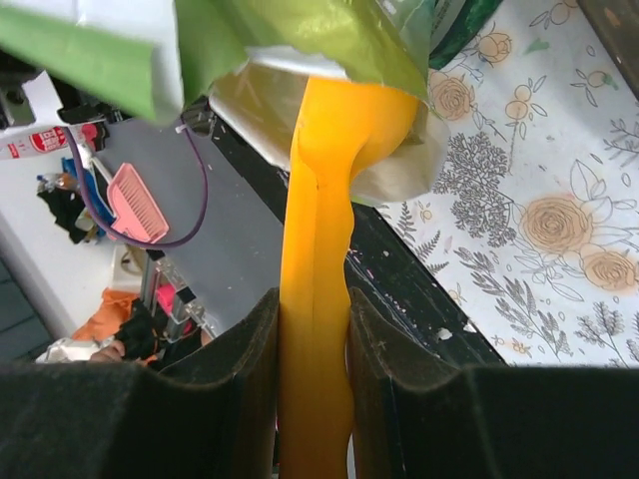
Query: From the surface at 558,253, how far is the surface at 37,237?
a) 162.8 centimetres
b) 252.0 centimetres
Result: b
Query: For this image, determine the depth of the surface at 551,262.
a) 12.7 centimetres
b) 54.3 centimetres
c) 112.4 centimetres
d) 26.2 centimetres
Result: d
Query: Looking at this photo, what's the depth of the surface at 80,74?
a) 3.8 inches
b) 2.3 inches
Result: a
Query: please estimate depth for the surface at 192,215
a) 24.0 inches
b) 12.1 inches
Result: a
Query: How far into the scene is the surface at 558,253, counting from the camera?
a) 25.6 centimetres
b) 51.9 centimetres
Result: a
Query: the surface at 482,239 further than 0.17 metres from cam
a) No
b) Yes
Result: b
